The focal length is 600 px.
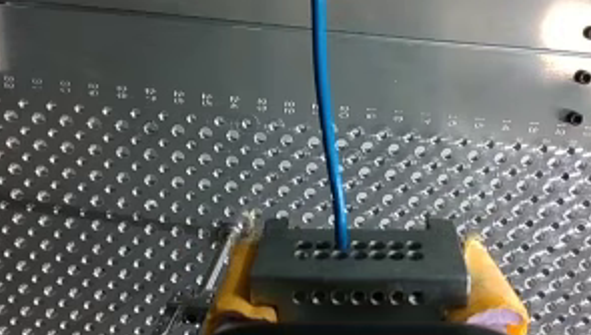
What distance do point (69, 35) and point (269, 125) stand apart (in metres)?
0.151

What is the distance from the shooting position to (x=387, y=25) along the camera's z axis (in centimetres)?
41.8

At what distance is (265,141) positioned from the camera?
17.71 inches

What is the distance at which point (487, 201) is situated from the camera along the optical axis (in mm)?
450

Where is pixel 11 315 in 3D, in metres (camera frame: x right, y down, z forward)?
(-0.228, 0.120, 0.509)

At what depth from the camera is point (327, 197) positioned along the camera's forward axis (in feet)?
1.505

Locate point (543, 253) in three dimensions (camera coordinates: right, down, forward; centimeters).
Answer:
(19.5, 6.8, 45.9)

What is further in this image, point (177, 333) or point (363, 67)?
point (177, 333)

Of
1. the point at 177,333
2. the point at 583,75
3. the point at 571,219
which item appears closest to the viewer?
the point at 583,75

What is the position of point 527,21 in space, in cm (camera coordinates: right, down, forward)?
(16.1, -10.2, 40.9)

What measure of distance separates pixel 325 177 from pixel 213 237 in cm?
10.0

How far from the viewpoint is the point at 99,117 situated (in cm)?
45.5

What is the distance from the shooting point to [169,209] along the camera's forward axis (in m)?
0.472

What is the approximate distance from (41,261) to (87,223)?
0.168 feet

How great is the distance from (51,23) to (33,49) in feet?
0.077

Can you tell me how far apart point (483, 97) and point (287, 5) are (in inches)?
6.06

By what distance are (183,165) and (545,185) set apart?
10.81 inches

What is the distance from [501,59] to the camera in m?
0.418

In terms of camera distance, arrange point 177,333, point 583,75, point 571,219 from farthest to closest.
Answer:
point 177,333
point 571,219
point 583,75

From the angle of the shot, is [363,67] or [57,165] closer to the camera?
[363,67]

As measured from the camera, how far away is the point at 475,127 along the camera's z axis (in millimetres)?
434

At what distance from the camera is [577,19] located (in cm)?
40.6

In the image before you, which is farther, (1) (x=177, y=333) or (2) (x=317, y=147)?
(1) (x=177, y=333)
